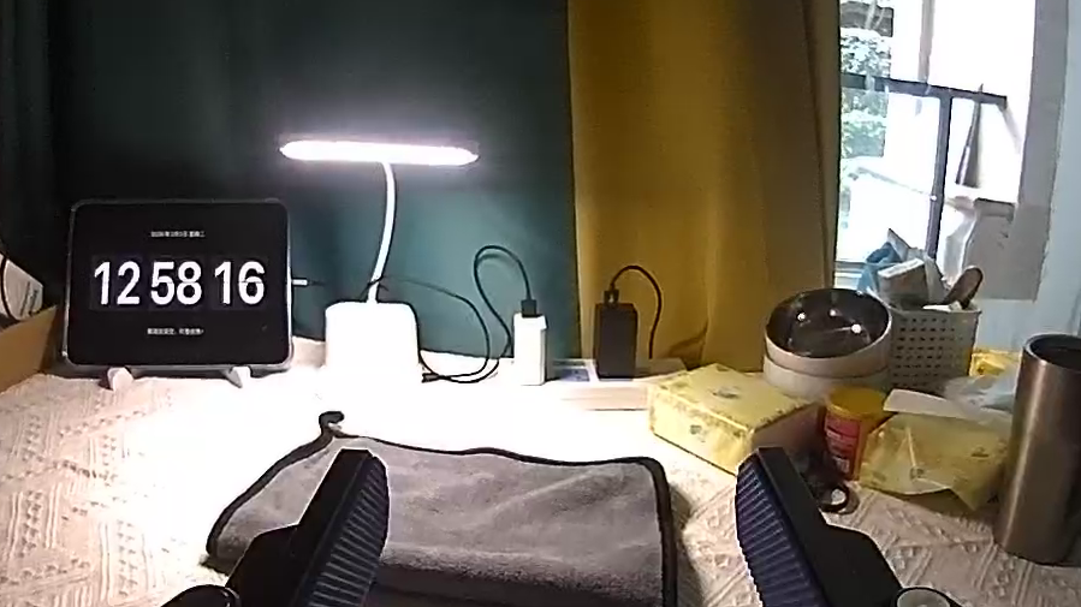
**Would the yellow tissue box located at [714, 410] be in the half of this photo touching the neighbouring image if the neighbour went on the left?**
no

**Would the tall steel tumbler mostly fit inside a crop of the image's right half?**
yes

